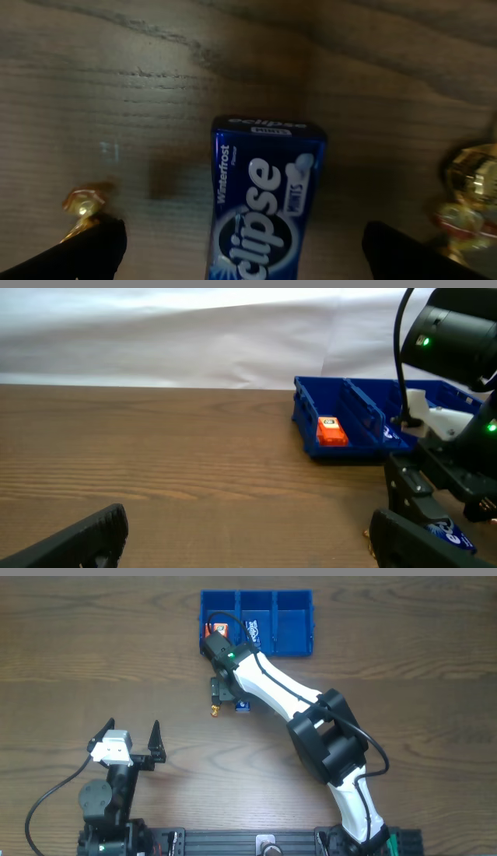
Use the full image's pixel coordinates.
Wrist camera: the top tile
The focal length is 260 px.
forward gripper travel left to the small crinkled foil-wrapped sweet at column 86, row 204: 0.8 centimeters
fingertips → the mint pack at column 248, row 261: 1.5 centimeters
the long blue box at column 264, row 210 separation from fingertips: 1.8 centimeters
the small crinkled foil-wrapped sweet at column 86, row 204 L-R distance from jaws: left 6.9 centimeters
